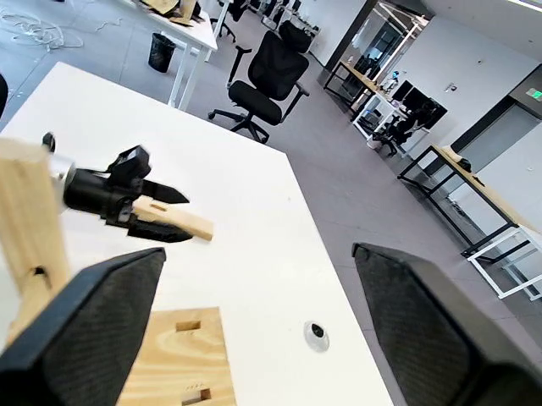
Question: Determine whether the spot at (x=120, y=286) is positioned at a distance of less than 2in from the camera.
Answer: no

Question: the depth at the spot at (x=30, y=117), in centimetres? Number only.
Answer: 48.1

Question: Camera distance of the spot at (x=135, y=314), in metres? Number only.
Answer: 0.079

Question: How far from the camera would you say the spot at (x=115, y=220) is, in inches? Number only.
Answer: 12.0

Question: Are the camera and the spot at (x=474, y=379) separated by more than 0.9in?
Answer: yes

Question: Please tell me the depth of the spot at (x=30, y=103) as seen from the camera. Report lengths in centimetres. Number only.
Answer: 50.6

